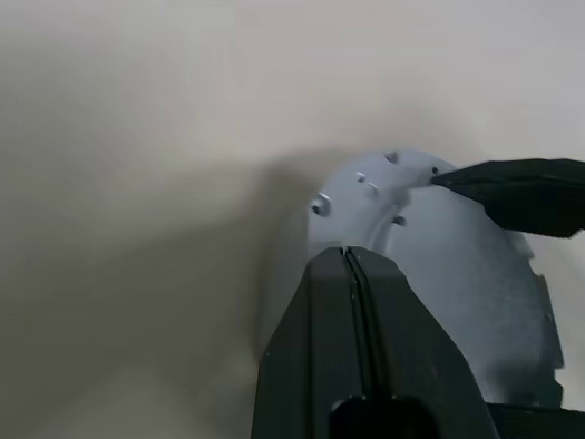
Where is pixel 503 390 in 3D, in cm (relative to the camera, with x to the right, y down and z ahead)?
(5.4, 4.4, 11.1)

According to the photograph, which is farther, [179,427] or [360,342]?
[179,427]

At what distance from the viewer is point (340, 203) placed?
0.121 metres

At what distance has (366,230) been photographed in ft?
0.391

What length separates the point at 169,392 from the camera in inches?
4.47

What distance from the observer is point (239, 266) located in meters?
0.135

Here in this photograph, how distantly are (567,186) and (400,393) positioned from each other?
99 mm

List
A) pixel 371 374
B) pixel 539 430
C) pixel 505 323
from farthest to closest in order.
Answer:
pixel 505 323
pixel 539 430
pixel 371 374

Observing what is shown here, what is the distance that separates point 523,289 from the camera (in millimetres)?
129

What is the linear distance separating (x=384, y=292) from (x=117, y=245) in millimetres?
80

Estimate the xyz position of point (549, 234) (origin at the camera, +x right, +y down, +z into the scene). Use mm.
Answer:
(82, 5, 138)

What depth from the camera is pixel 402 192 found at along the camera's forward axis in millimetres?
129

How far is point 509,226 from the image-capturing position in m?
0.137

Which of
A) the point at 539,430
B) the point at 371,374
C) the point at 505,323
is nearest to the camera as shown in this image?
the point at 371,374

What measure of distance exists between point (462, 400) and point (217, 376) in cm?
8.0

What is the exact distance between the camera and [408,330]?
64 mm

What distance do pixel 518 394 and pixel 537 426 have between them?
1.00 inches

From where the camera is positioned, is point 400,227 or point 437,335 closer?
point 437,335

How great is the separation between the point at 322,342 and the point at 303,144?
11.3 centimetres

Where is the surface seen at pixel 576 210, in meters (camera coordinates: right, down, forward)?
(0.085, -0.003, 0.129)

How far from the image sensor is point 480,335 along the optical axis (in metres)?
0.114

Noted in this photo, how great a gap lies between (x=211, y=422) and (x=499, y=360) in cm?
7.7

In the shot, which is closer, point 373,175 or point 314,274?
point 314,274
